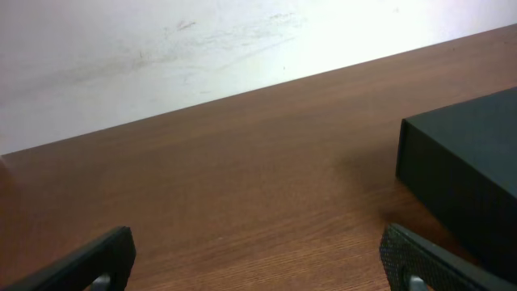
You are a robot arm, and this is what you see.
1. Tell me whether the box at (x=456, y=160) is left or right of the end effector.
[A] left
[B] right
B
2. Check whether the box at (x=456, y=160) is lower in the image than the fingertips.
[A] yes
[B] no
B
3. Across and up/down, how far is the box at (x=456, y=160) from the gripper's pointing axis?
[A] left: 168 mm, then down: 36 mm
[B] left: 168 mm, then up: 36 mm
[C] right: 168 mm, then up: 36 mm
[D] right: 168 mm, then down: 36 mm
D
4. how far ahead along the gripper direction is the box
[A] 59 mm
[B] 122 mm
B
